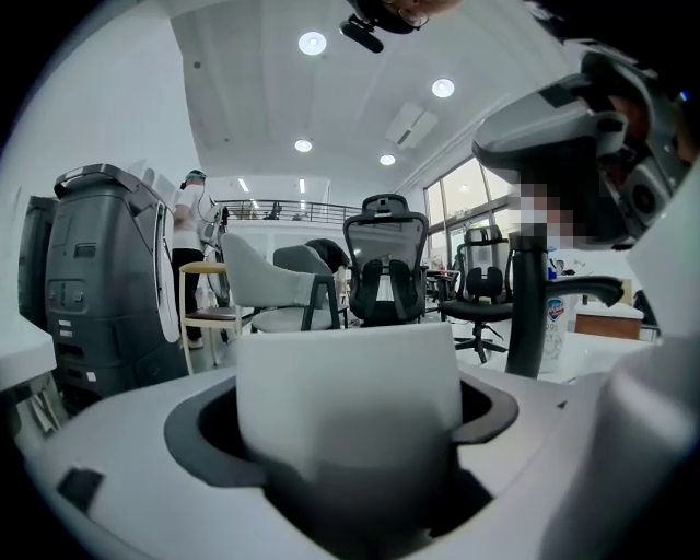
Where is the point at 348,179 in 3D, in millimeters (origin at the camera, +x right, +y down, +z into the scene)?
(-155, -3900, 5752)

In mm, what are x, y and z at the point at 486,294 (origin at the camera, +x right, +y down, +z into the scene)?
(1131, 113, 1174)

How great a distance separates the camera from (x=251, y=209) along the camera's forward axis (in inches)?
197.93

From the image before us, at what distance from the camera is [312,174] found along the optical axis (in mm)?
5423

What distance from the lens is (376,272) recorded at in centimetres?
100.4

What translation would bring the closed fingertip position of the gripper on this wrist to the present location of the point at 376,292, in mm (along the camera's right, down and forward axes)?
(137, 13, 863)

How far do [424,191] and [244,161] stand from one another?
6769 millimetres

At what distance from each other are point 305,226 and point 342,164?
2.733m

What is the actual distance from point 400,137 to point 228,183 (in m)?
6.505

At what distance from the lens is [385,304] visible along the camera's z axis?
3.131 ft

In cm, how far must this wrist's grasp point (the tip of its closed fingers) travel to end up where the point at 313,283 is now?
49.5

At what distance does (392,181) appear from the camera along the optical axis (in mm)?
5987

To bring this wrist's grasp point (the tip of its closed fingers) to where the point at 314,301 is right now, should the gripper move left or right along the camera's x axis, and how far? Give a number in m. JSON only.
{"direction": "left", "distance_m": 0.146}

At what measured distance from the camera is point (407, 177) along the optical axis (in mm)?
5128

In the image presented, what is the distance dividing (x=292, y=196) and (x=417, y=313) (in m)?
7.165

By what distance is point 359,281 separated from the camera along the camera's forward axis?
108.5 cm

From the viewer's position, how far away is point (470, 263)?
1.297 m

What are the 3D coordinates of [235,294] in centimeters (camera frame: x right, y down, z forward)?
(-43.0, 4.9, 53.5)

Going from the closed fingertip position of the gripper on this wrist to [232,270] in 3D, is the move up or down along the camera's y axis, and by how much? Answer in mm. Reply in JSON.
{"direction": "up", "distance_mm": 92}

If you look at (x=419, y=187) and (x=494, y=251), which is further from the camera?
(x=419, y=187)

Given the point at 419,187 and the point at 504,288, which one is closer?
the point at 504,288

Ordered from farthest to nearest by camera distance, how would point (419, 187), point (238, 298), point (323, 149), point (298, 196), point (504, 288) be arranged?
point (298, 196)
point (419, 187)
point (323, 149)
point (504, 288)
point (238, 298)

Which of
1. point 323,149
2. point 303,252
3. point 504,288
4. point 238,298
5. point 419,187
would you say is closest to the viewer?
point 238,298

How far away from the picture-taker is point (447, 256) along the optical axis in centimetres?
464.8

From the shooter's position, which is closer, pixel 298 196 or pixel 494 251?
pixel 494 251

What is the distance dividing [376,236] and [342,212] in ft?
17.771

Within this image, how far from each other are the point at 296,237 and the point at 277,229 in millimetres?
727
